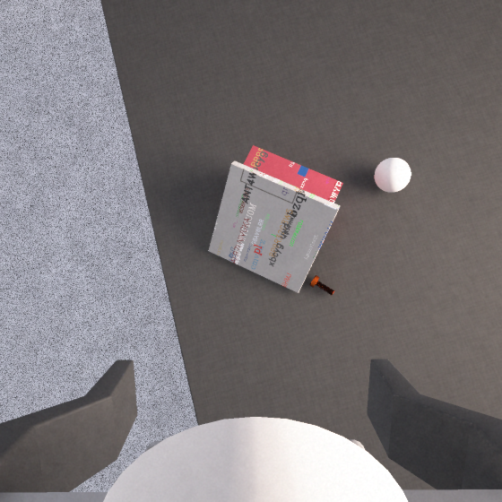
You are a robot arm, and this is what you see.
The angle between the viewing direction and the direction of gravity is 12 degrees.
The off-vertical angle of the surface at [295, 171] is 90 degrees.
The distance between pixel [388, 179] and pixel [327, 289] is 15.2 cm.
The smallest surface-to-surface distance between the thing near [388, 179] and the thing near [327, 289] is 13.6 cm.
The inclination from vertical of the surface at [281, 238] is 46 degrees.
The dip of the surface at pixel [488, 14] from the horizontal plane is 0 degrees.
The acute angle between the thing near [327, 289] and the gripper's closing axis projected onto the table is 34 degrees.
